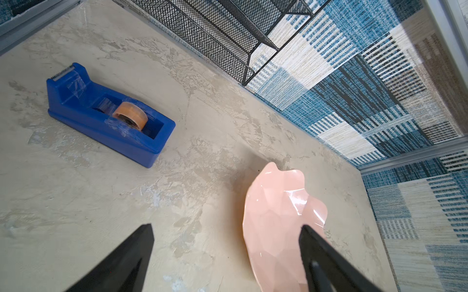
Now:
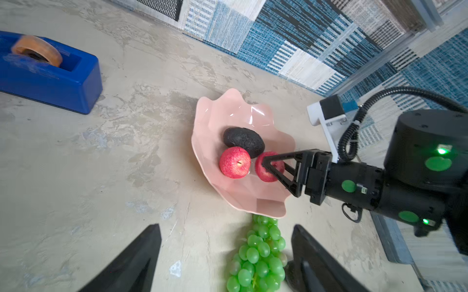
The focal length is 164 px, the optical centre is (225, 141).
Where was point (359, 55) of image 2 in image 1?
[406, 142]
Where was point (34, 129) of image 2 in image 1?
[103, 178]
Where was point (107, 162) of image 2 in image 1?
[156, 225]
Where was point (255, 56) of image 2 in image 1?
[299, 117]
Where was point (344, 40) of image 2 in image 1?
[394, 126]
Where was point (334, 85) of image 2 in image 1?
[370, 160]
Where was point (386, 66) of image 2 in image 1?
[435, 162]
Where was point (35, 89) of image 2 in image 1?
[116, 144]
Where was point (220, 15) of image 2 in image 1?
[279, 78]
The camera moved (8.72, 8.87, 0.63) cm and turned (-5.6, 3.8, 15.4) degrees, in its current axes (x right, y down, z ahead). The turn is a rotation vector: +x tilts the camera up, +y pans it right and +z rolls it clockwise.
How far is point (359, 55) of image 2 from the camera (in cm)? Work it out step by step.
Match in image 1: (406, 142)
Lens distortion: small, but non-square pixels can throw off triangulation
Depth ≈ 68.4 cm
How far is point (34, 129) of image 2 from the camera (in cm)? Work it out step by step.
Match in image 1: (103, 178)
Lens distortion: small
Corrected for the turn = (103, 178) rotated by (5.6, -3.8, -15.4) degrees = (102, 196)
Disparity in x = 102 − 34 = 68 px
Pixels from centre = 102 − 225 = -123 px
Depth = (focal length × move right − pixels from centre × move ahead) ÷ disparity = (164 × 8.72 − (-123) × 0.63) ÷ 68 = (1430.08 − (-77.49)) ÷ 68 = 1507.57 ÷ 68 = 22.2 cm
